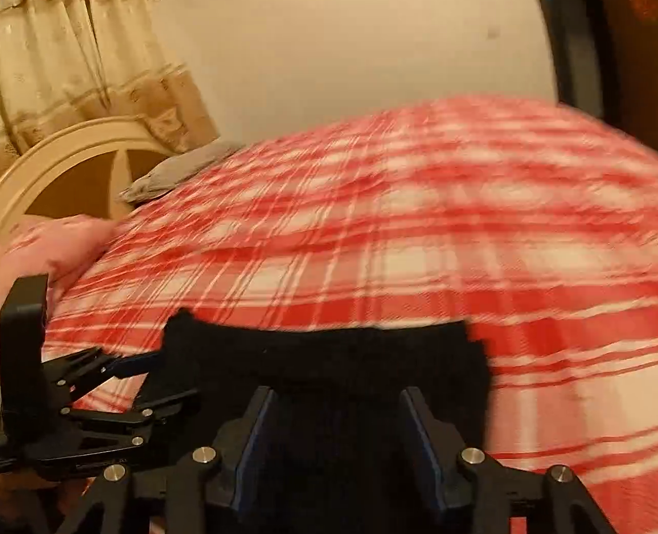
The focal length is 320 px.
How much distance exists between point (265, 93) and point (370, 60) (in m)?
0.791

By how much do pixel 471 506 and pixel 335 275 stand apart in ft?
0.925

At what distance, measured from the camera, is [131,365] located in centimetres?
21.7

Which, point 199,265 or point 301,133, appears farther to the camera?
point 301,133

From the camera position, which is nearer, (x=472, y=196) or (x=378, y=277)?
(x=378, y=277)

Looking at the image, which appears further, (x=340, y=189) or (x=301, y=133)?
(x=301, y=133)

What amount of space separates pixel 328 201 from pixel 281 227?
94 millimetres

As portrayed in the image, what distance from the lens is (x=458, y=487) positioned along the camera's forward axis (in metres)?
0.061

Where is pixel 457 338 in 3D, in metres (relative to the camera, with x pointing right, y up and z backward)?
(0.085, -0.045, -0.191)

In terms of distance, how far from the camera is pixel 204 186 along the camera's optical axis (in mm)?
974

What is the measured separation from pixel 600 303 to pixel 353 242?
0.274 metres

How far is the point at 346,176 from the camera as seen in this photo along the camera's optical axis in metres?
0.610

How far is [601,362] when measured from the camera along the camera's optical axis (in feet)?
0.446

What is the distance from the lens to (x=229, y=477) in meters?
0.068

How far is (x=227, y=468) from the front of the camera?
0.234 feet

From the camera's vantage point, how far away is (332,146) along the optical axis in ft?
2.894

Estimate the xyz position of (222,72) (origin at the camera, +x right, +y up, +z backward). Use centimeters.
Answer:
(-81.2, 152.9, -200.0)
